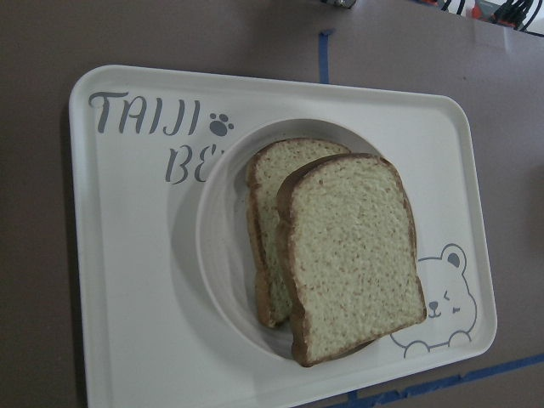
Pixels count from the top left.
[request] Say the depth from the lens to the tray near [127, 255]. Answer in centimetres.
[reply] 28.5
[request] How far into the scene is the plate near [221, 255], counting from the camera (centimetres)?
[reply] 30.8
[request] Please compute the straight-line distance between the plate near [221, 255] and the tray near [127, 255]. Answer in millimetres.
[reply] 69
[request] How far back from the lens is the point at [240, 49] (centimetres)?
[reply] 34.5
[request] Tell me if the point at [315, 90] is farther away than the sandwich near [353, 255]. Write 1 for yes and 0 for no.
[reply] 1
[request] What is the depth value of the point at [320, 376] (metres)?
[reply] 0.328
